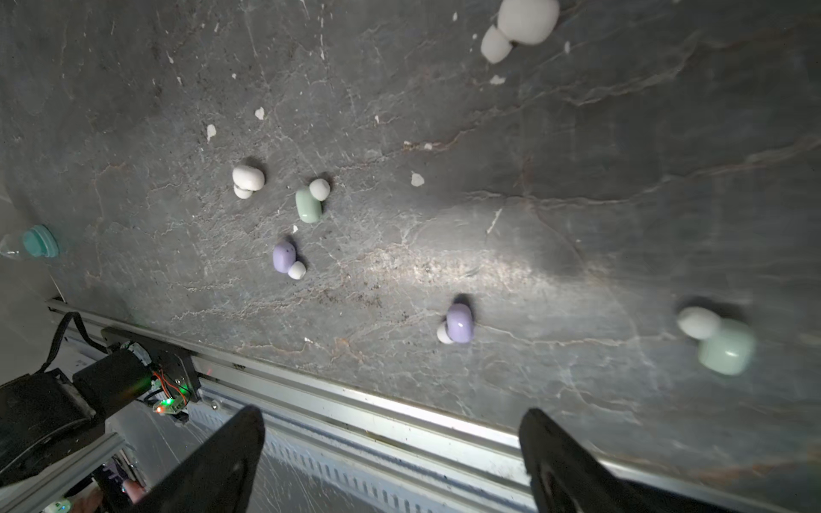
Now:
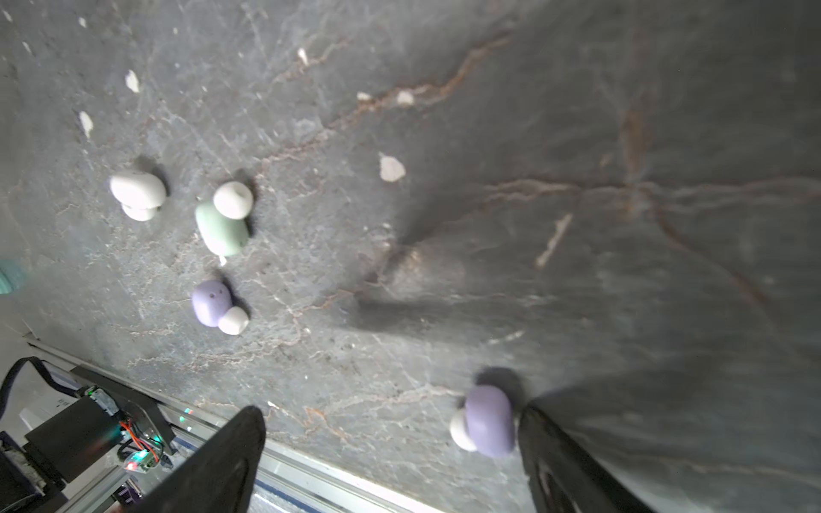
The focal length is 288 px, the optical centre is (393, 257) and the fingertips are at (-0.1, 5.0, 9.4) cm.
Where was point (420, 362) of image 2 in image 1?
[421, 294]
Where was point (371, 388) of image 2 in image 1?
[387, 316]
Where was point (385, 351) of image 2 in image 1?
[400, 288]
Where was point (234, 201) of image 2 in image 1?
[322, 190]
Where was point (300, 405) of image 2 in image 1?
[331, 336]
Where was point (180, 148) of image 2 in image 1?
[283, 155]
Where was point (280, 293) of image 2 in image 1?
[334, 251]
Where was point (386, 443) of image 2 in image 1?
[392, 358]
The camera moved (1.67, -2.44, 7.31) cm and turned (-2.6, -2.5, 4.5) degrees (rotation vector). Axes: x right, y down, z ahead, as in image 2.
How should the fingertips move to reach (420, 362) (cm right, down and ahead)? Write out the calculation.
In image 1: (421, 294)
Lens distortion: small
With the camera's turn undone = (421, 294) rotated by (2.6, 2.5, -4.5) degrees = (436, 278)
Disparity in y = 278 - 362 = -84 px
Pixels from centre = 278 - 257 = 21 px
Depth = (focal length × move down - pixels from centre × move ahead) / disparity = (288 × (-2.44) - 21 × 7.31) / (-84) = (-702.72 - 153.51) / (-84) = -856.23 / (-84) = 10.2 cm
Right of the camera ≈ 1.0 cm
Down from the camera ≈ 3.5 cm
From the fingertips = (right, down, depth) - fingertips = (1.0, 3.5, 10.2) - (-0.1, 5.0, 9.4) = (1.1, -1.5, 0.8) cm
Between the fingers? maybe
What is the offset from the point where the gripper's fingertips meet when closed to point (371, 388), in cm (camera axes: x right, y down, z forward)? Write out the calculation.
In image 1: (387, 316)
Lens distortion: small
With the camera's turn undone = (387, 316) rotated by (2.6, 2.5, -4.5) degrees = (404, 302)
Disparity in y = 302 - 388 = -86 px
Pixels from centre = 302 - 257 = 45 px
Depth = (focal length × move down - pixels from centre × move ahead) / disparity = (288 × (-2.44) - 45 × 7.31) / (-86) = (-702.72 - 328.95) / (-86) = -1031.67 / (-86) = 12.0 cm
Right of the camera ≈ -0.9 cm
Down from the camera ≈ 5.1 cm
From the fingertips = (right, down, depth) - fingertips = (-0.9, 5.1, 12.0) - (-0.1, 5.0, 9.4) = (-0.8, 0.1, 2.6) cm
Between the fingers? no
